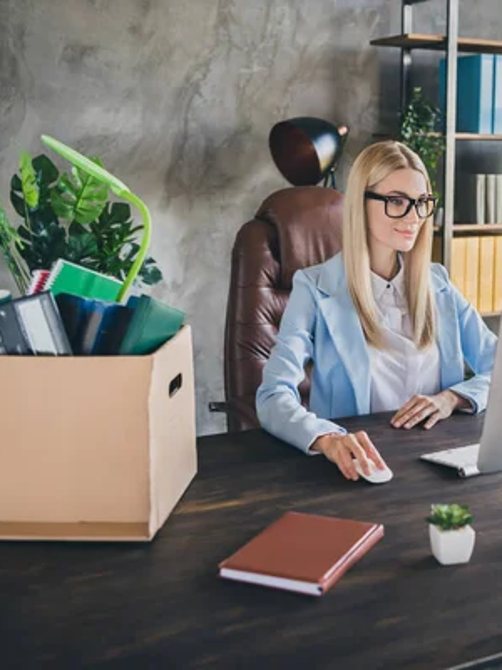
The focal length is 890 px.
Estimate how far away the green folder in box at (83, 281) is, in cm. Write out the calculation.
Edge pixels: (49, 274), (118, 297)
Actual size ≈ 11.4 cm
Size in the image = √((118 − 49)² + (297 − 274)²) = 73 px
Distance = focal length × actual size / size in the image = 890 × 11.4 / 73 = 139.0 cm
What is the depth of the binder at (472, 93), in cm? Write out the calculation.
Edge pixels: (468, 54), (468, 132)
Actual size ≈ 32.8 cm
Size in the image = 132 − 54 = 78 px
Distance = focal length × actual size / size in the image = 890 × 32.8 / 78 = 374.3 cm
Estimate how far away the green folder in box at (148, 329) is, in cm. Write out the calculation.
Edge pixels: (149, 296), (123, 355)
Actual size ≈ 9.4 cm
Size in the image = √((149 − 123)² + (355 − 296)²) = 64 px
Distance = focal length × actual size / size in the image = 890 × 9.4 / 64 = 130.7 cm
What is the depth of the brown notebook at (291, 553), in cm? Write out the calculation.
Edge pixels: (219, 574), (383, 528)
Actual size ≈ 22.6 cm
Size in the image = √((383 − 219)² + (574 − 528)²) = 170 px
Distance = focal length × actual size / size in the image = 890 × 22.6 / 170 = 118.3 cm
